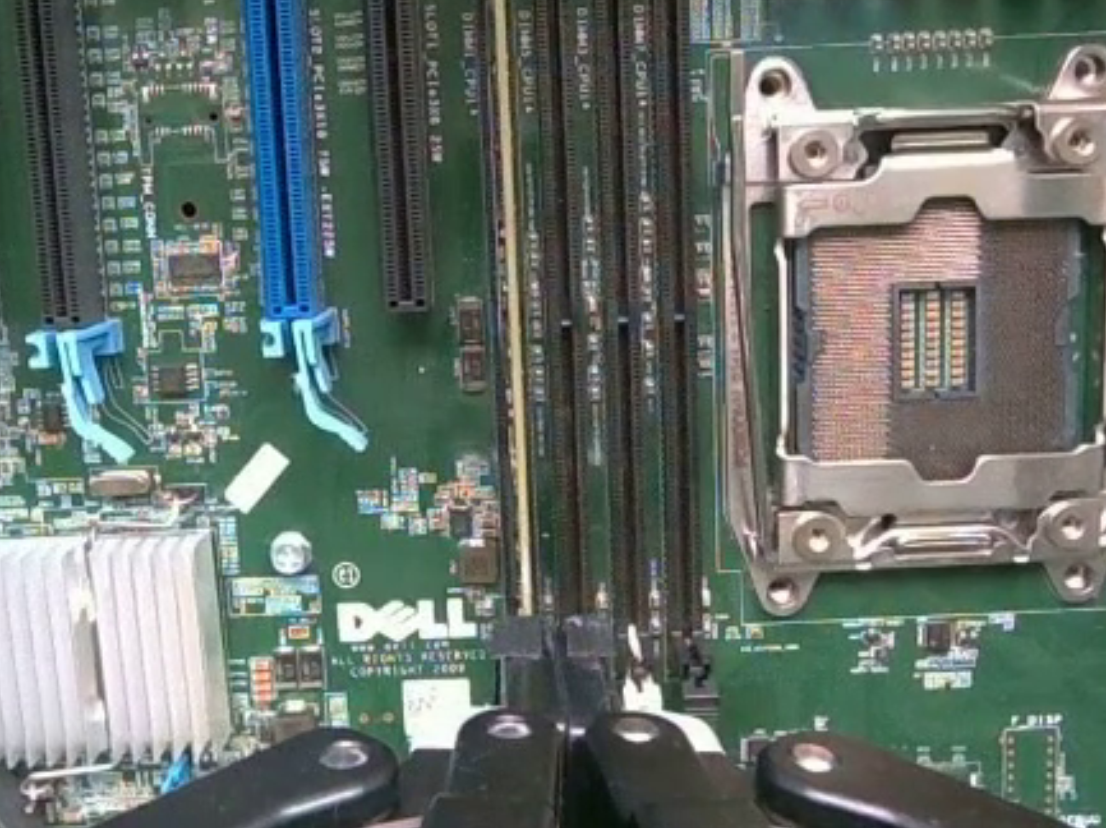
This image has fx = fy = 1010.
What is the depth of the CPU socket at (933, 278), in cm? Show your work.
Actual span ≈ 8.3 cm
Endpoints: (932, 112), (935, 567)
Span in the image = √((935 - 932)² + (567 - 112)²) = 455 px
Distance = focal length · actual span / span in the image = 1010 · 8.3 / 455 = 18.4 cm
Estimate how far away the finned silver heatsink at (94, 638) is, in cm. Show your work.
Actual span ≈ 4.1 cm
Endpoints: (86, 540), (105, 754)
Span in the image = √((105 - 86)² + (754 - 540)²) = 215 px
Distance = focal length · actual span / span in the image = 1010 · 4.1 / 215 = 19.3 cm
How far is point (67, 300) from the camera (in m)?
0.18
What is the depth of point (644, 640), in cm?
18.8
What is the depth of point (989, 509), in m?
0.18
